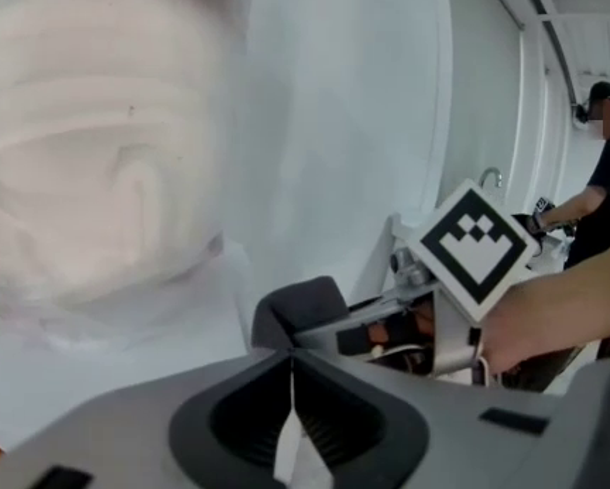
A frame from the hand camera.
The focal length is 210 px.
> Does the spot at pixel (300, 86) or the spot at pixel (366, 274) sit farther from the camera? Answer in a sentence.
That's the spot at pixel (366, 274).
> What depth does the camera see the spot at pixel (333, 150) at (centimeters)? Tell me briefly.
52.9 cm.
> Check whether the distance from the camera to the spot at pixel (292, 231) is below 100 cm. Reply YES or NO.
YES
